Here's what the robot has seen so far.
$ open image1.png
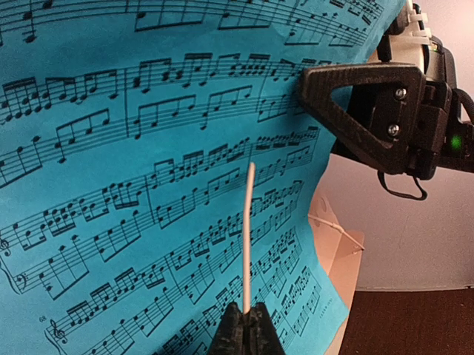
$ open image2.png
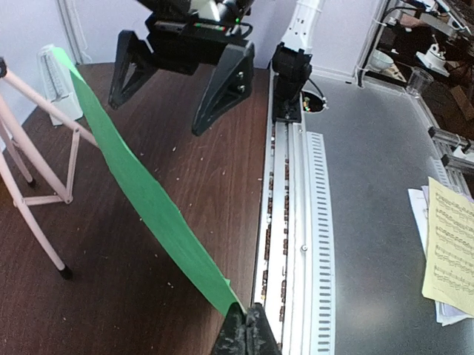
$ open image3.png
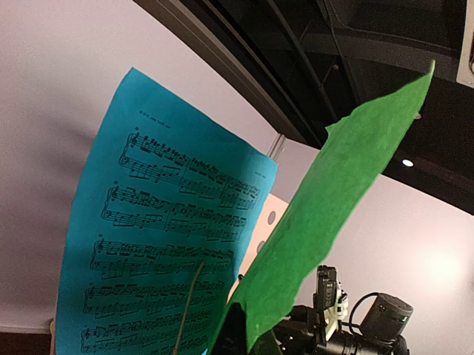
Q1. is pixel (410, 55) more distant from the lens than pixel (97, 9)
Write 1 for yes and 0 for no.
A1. 1

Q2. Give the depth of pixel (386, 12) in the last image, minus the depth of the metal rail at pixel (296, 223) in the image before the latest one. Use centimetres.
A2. 122

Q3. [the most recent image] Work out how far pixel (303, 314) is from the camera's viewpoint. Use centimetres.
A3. 30

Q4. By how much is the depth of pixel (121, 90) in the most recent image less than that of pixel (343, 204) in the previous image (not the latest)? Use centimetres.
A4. 30

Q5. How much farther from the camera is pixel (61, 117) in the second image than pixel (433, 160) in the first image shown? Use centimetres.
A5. 16

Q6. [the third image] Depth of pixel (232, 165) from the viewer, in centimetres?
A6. 23

